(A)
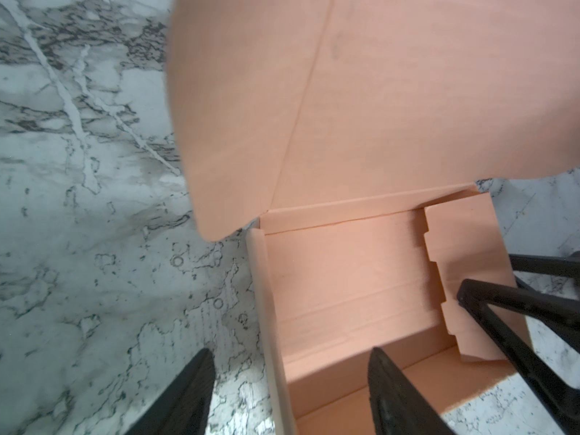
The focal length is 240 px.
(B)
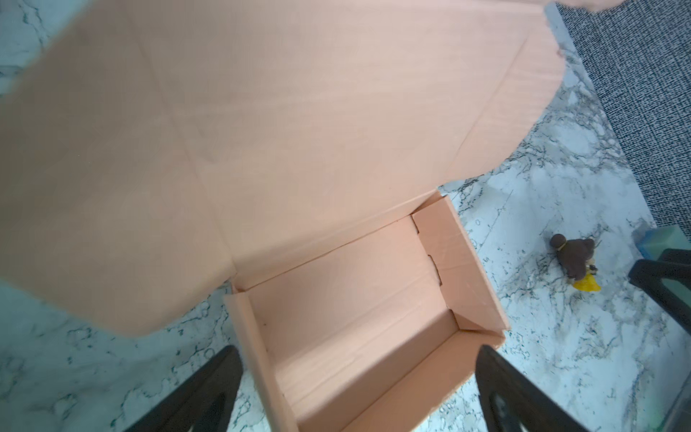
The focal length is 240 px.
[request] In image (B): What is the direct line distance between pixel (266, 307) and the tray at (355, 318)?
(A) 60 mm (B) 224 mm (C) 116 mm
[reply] A
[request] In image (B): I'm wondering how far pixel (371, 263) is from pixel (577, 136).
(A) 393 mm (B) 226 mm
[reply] A
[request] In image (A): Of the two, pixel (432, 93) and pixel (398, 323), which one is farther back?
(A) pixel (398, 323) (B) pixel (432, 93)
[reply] A
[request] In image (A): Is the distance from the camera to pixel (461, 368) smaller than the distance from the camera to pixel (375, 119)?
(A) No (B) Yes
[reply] A
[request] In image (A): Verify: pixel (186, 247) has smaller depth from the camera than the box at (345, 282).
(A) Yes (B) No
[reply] A
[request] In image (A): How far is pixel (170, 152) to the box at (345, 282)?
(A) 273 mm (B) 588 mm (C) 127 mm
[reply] C
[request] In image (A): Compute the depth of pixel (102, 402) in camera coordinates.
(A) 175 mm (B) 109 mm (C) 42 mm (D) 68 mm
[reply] B
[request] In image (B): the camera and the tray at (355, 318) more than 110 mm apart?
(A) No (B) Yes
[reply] B
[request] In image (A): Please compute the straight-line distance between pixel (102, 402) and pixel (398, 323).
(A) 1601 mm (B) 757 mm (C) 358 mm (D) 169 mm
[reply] D
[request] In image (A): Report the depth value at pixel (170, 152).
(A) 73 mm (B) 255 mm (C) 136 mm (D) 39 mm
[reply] C
